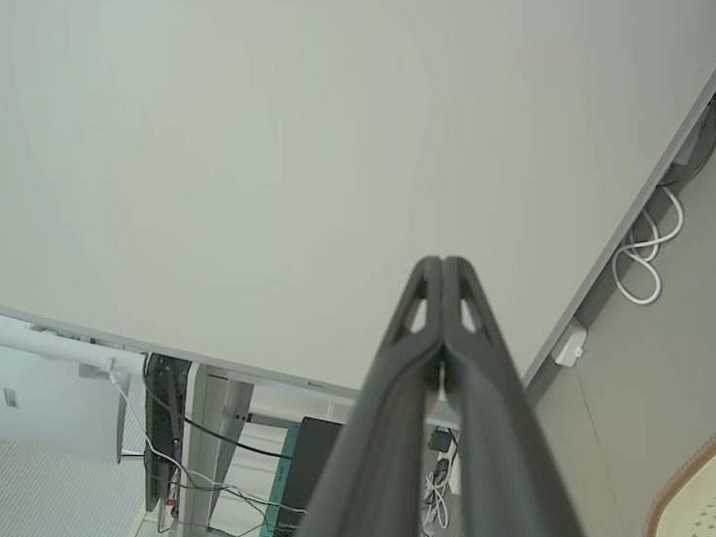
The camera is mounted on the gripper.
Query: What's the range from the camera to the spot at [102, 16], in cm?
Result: 66.6 centimetres
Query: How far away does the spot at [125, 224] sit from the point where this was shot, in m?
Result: 0.858 metres
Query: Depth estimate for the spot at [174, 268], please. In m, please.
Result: 0.901 metres
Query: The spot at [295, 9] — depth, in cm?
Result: 63.0 centimetres
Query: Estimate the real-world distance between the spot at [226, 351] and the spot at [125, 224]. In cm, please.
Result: 30.8 centimetres
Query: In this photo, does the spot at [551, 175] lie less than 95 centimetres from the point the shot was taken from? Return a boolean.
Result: true
